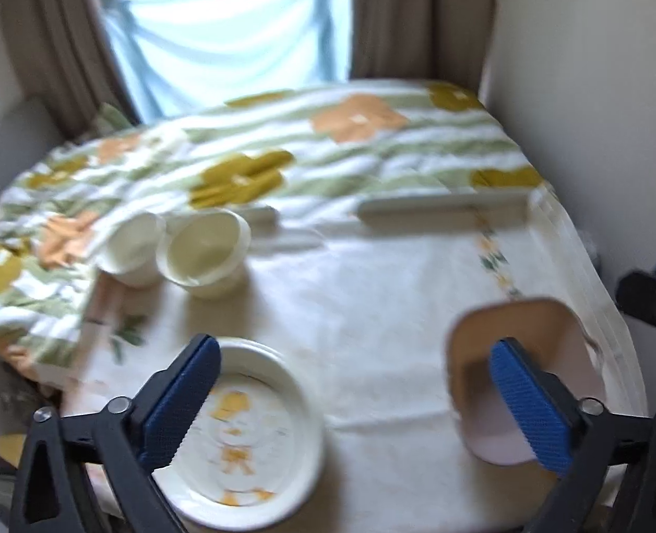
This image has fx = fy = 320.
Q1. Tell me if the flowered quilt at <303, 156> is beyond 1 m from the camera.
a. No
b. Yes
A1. a

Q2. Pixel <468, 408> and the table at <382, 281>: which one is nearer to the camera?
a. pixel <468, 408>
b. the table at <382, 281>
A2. a

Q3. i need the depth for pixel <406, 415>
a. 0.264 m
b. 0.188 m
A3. a

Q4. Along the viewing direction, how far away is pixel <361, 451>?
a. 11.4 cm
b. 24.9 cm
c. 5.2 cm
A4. b

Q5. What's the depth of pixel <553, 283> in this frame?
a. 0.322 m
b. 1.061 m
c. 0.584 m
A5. a

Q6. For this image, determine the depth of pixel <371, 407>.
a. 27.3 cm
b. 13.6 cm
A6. a

